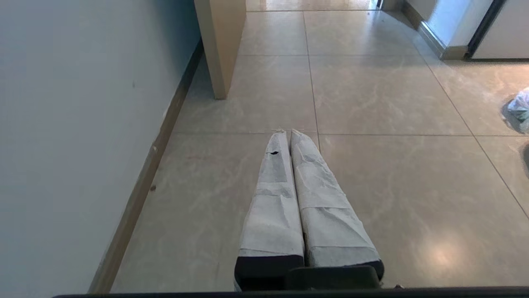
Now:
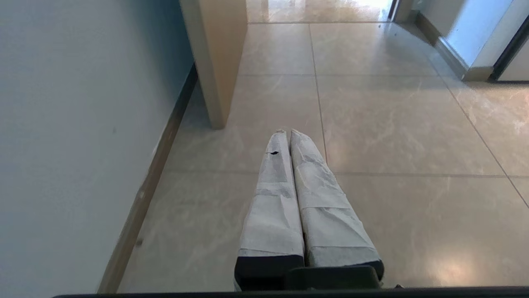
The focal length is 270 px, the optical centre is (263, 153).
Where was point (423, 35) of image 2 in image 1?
[408, 21]
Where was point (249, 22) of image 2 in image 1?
[248, 10]
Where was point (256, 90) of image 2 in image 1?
[253, 68]
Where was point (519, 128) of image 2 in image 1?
[487, 97]
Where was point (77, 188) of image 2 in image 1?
[107, 126]
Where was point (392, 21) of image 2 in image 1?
[381, 9]
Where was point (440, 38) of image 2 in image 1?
[422, 22]
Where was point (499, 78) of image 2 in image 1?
[473, 57]
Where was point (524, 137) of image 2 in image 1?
[490, 104]
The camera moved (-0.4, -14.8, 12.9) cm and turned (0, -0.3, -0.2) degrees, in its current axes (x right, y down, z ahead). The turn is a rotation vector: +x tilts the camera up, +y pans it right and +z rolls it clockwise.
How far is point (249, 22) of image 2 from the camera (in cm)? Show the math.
In image 1: (248, 10)
Lens distortion: small
Without the rotation = (248, 10) rotated by (0, 0.3, 0.2) degrees = (250, 10)
Shift in y = 10 - 22 = -12 px
Pixels from centre = 10 - 153 = -143 px
Depth = (focal length · move down - pixels from centre · move ahead) / shift = (270 · (-14.8) - (-143) · 12.9) / (-12) = (-3996 - (-1844.7)) / (-12) = -2151.3 / (-12) = 179.3 cm
